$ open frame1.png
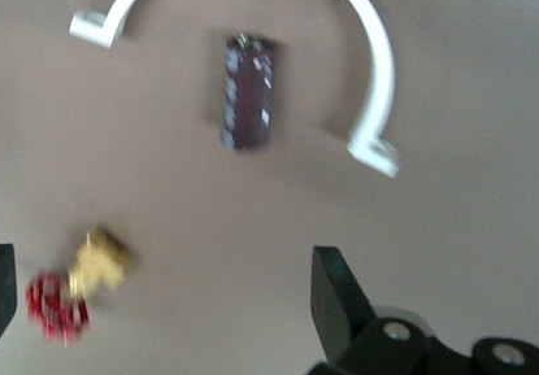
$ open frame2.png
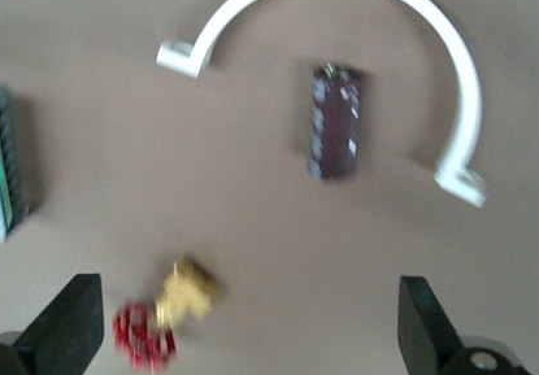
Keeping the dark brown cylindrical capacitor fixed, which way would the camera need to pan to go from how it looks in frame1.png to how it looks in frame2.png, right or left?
left
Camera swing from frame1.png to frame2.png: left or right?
left
